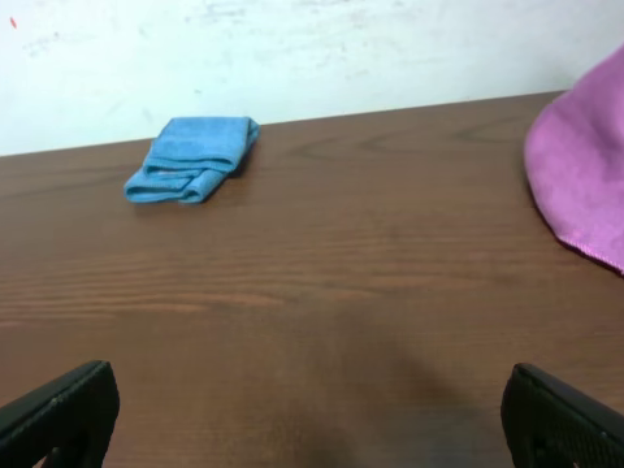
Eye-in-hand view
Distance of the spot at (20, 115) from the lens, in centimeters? 64.7
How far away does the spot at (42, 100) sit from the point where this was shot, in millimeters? 634
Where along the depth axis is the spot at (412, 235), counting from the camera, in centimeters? 37.8
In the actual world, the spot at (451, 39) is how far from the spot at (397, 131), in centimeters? 15.4
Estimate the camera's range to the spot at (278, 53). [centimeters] 58.7
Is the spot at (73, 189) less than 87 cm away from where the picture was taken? yes
